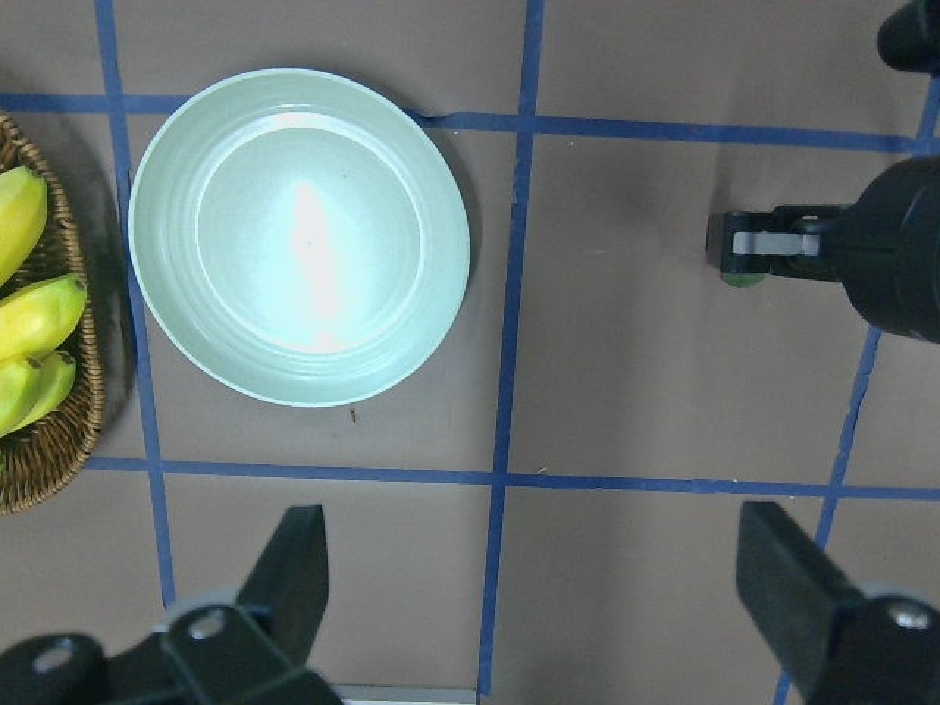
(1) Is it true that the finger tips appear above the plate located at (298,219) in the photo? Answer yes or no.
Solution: No
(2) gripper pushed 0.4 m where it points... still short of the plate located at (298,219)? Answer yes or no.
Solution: No
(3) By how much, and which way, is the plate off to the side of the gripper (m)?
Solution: Left 0.127 m
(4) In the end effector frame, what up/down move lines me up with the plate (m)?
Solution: Up 0.063 m
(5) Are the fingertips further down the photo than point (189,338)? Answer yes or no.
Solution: Yes
